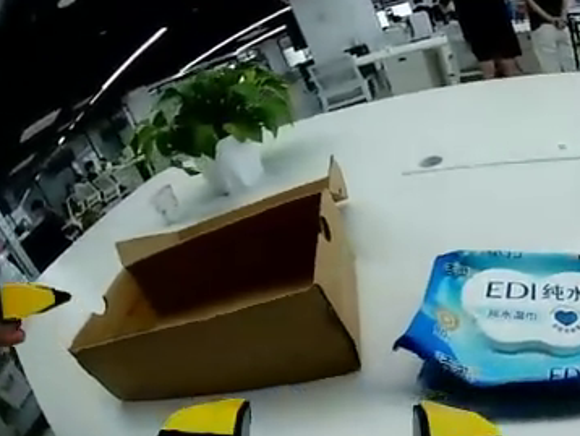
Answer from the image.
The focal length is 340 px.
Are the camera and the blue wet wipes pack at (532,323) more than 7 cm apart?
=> Yes.
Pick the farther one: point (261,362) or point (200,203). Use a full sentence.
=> In terms of distance to the camera, between point (261,362) and point (200,203) the larger belongs to point (200,203).
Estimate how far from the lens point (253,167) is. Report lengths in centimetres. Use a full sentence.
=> The distance from the camera to point (253,167) comes out to 80.7 cm.
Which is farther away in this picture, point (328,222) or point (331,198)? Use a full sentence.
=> As for point (328,222) and point (331,198), the farther away is point (331,198).
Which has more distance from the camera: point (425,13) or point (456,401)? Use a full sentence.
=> Between point (425,13) and point (456,401), the one that lies farther from the camera is point (425,13).
